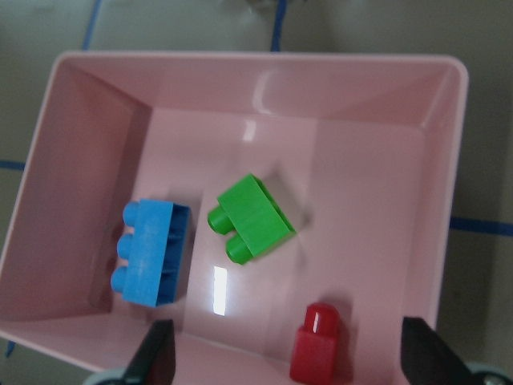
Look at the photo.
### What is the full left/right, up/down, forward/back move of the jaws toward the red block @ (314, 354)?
right 3.1 cm; down 8.1 cm; forward 11.8 cm

